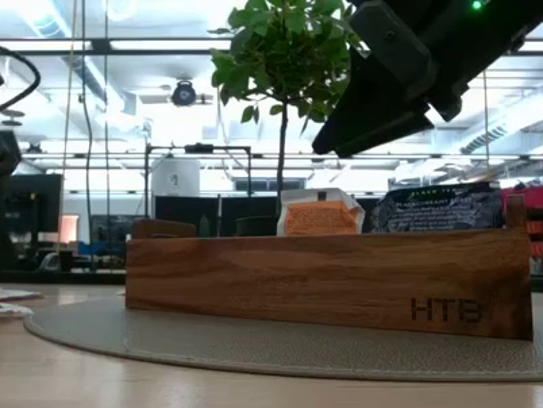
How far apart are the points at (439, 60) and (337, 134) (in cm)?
9.6
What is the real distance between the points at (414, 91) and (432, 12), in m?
0.090
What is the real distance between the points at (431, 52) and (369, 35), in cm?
3.4
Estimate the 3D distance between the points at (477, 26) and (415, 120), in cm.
8.8
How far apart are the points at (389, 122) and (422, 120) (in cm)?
7.7
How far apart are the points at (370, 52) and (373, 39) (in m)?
0.006
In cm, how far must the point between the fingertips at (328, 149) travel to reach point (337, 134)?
3.9
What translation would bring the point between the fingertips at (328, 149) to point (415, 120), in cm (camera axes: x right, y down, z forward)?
6.7, -2.1, -0.8
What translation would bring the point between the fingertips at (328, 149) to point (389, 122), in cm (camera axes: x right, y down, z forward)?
2.4, -0.7, -7.0
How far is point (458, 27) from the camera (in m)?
0.277
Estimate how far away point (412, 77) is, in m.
0.235
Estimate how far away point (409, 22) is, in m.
0.236
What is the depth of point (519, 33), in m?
0.267
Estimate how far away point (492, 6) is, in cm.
26.7
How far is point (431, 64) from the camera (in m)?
0.231
